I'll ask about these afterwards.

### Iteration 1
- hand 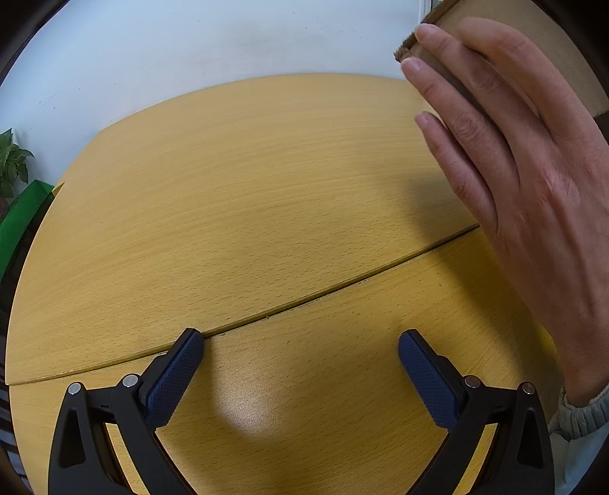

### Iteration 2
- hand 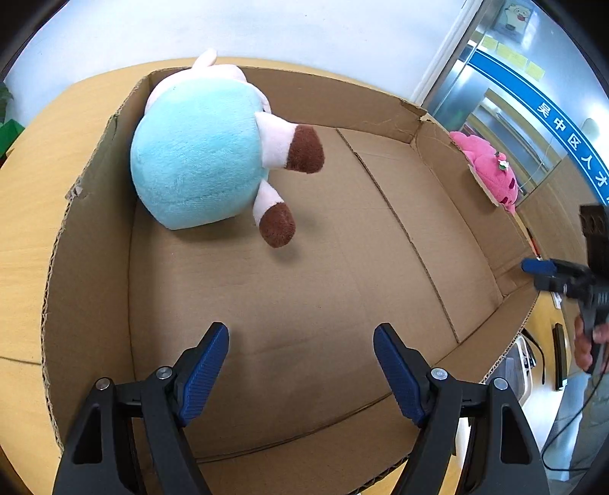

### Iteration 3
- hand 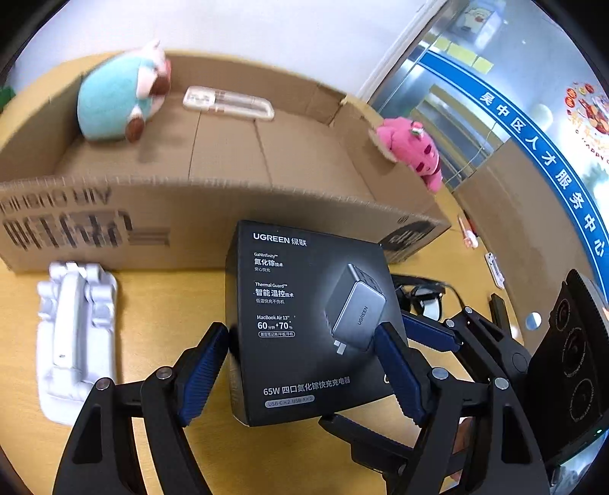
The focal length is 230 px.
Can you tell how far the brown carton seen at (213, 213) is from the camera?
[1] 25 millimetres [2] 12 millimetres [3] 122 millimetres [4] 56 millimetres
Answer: 3
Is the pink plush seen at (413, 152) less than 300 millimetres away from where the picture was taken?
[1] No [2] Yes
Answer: 1
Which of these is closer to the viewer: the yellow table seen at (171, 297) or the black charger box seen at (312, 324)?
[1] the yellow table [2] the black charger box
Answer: 2
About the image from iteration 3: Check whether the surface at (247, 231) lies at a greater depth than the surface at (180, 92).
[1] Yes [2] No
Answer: 2
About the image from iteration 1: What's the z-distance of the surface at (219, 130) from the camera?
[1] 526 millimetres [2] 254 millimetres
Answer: 2
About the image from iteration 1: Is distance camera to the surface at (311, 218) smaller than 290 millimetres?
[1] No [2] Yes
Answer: 2
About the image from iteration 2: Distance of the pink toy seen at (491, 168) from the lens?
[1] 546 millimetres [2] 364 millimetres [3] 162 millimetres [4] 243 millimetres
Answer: 2
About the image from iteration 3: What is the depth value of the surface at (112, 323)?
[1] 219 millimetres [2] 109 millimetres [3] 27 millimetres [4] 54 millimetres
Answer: 2
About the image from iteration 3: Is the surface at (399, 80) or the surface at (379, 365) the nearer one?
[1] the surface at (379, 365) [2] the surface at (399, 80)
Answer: 1
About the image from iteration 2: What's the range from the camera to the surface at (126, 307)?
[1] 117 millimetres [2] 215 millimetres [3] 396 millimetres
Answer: 1
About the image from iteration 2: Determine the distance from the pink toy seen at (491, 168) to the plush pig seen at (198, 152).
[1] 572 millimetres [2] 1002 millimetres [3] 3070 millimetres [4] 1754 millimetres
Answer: 1
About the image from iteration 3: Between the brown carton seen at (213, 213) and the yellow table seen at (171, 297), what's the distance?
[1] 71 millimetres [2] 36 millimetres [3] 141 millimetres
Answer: 1
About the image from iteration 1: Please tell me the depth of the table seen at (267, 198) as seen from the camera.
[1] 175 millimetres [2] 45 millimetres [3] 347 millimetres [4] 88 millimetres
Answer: 1
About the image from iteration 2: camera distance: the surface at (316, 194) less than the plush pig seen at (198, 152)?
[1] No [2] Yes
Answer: 1
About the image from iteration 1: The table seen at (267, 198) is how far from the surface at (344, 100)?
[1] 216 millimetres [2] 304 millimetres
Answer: 2
